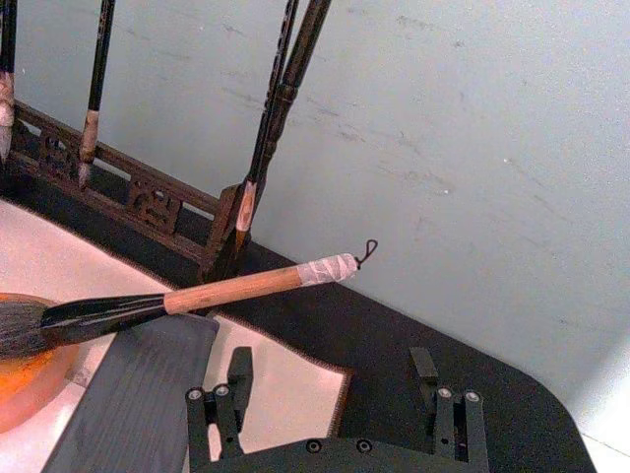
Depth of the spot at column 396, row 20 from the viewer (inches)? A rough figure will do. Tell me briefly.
The distance from the camera to the spot at column 396, row 20 is 15in.
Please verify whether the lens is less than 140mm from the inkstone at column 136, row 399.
no
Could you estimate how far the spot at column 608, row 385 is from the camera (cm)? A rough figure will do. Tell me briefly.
The z-distance from the camera to the spot at column 608, row 385 is 44cm.
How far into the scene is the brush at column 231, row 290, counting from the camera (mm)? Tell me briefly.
The brush at column 231, row 290 has a depth from the camera of 224mm.
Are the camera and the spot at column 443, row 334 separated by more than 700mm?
no
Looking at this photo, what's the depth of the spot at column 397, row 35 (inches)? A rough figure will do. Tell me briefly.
The camera is separated from the spot at column 397, row 35 by 15in.
